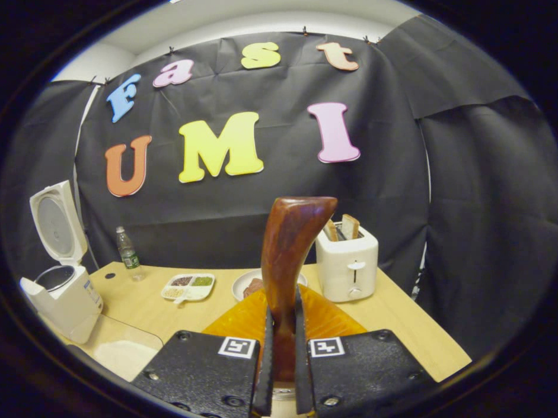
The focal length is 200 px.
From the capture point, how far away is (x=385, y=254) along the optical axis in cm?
72.5

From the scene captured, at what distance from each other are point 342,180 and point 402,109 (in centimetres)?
51.3

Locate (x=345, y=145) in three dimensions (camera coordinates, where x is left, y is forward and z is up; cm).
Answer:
(-25.0, 64.9, 27.4)

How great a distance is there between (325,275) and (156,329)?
0.42 m

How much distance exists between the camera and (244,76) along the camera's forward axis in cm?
64.9

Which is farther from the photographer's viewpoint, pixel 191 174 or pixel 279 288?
pixel 191 174

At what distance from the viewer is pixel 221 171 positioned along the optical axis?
697 mm

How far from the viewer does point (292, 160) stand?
68.0cm

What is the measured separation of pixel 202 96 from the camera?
2.159 feet

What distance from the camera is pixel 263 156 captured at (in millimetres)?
689

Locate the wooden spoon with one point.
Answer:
(289, 261)

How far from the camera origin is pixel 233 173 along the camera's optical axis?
699 millimetres

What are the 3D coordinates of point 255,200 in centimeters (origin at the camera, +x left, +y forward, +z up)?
(8.6, 69.7, 3.6)

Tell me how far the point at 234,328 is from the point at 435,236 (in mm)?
905

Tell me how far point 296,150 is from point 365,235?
447mm

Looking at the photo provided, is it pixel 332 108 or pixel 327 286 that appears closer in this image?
pixel 327 286

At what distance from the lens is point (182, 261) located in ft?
2.35
